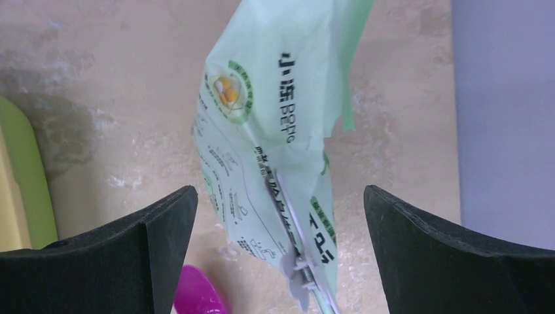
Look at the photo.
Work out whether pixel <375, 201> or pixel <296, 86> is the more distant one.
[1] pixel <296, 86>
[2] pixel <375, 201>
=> 1
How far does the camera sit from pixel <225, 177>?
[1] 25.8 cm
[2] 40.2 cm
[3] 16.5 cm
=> 1
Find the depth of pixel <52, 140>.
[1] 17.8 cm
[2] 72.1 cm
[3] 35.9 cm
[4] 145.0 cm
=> 3
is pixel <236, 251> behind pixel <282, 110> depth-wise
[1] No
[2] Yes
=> 2
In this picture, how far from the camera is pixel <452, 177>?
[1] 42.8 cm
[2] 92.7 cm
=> 1
